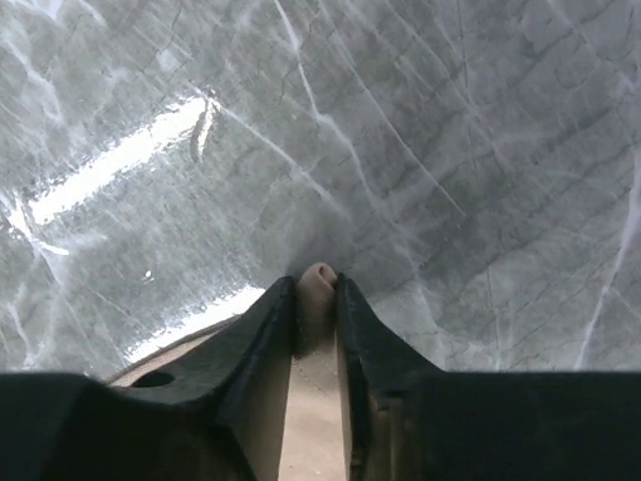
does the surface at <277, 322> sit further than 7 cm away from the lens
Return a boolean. True
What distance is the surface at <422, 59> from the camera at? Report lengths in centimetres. Roughly 12.2 cm
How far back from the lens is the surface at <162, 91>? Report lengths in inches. Roughly 5.0 in
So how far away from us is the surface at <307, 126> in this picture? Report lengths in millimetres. Roughly 131 mm
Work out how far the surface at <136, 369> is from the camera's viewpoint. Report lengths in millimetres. Roughly 167 mm
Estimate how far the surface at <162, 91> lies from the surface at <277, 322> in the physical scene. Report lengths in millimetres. Roughly 67 mm
